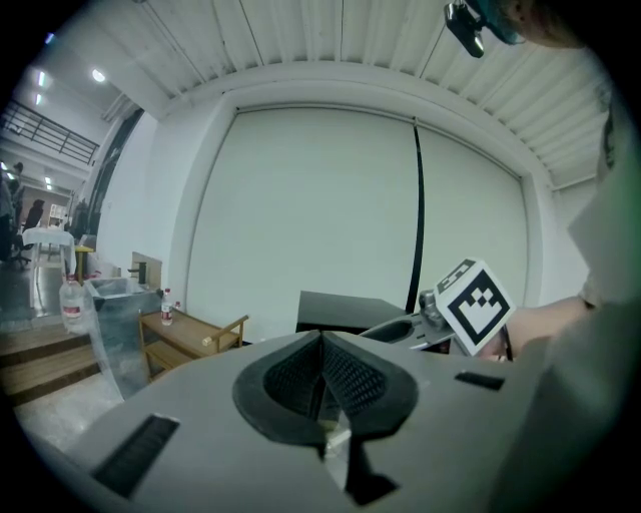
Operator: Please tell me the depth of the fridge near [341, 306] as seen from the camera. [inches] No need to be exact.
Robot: 19 in
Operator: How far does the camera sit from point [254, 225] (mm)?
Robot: 1033 mm
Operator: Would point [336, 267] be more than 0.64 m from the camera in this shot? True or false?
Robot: True
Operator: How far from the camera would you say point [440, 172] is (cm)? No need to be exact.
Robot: 99 cm
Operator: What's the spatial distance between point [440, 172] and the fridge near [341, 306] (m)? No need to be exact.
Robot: 1.40 m
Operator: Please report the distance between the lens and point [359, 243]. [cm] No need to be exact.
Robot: 101 cm
